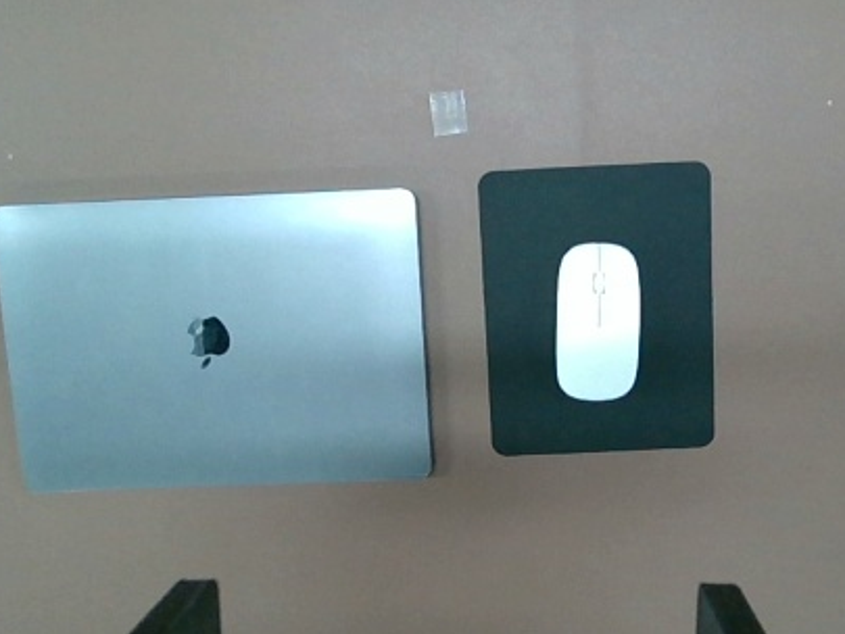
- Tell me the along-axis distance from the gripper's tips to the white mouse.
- 41.8 centimeters.
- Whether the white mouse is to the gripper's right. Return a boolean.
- True
